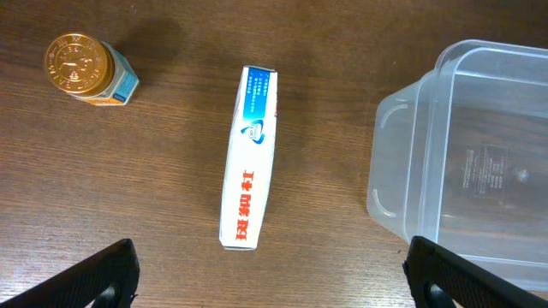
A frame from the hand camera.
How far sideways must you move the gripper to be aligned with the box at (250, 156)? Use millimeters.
Left: 16 millimeters.
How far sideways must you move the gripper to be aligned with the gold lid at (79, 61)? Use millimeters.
Left: 122 millimeters.
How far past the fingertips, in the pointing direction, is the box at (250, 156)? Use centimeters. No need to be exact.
10 centimeters.
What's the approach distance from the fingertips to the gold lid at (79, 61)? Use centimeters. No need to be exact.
11 centimeters.
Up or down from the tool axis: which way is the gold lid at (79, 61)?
Up.
